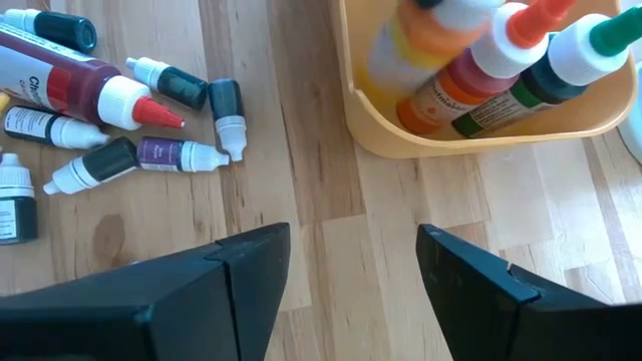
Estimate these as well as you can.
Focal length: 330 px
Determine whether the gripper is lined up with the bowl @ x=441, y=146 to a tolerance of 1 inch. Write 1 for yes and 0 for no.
0
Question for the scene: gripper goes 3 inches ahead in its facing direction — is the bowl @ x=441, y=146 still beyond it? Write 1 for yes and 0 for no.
0
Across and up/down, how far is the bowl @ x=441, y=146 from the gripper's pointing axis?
right: 1.6 inches, up: 0.8 inches
